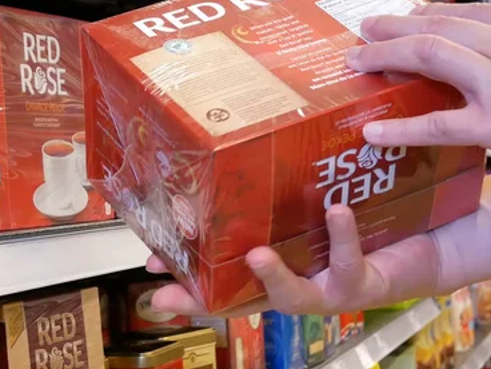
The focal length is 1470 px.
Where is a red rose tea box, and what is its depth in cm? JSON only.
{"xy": [263, 127], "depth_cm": 82.6}
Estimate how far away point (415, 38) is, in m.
0.875
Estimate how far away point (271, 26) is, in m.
0.918
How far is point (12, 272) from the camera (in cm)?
108.9
